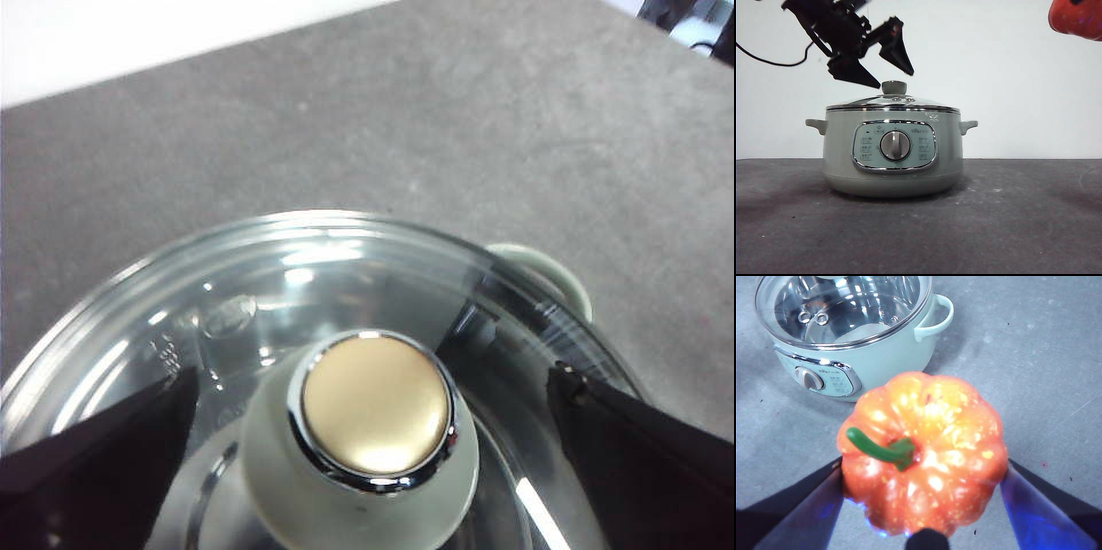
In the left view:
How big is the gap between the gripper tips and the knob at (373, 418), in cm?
I'd put it at 1.5 cm.
